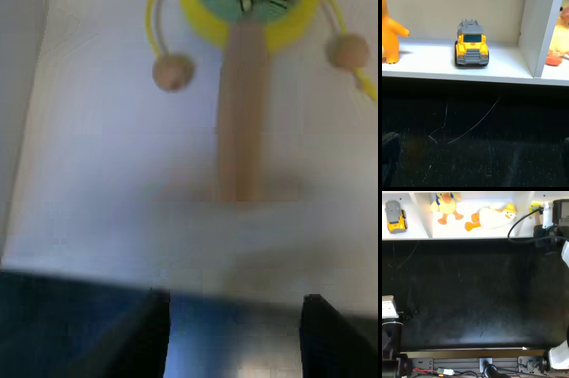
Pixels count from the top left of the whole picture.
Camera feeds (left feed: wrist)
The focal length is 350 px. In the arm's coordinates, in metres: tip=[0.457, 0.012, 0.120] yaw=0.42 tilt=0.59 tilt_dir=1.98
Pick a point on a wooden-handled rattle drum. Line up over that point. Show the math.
Wooden-handled rattle drum: pixel (239, 116)
Where the gripper would land: (235, 298)
Error right in the picture ≈ 0.000 m
Error up in the picture ≈ 0.061 m
Picture right, in the arm's axes = (cos(yaw), sin(yaw)) = (cos(0.42), sin(0.42)) = (0.913, 0.408)
Picture up, in the arm's axes = (-sin(yaw), cos(yaw)) = (-0.408, 0.913)
Move = error right × picture right + error up × picture up = 0.000 × (0.913, 0.408) + 0.061 × (-0.408, 0.913) = (-0.025, 0.056) m
Target = tip + move = (0.457, 0.012) + (-0.025, 0.056) = (0.432, 0.068) m
Length of the move = √((-0.025)² + 0.056²) = 0.061 m
Lined up before the move (within 0.02 m)? 0.061 ≥ 0.02, so no
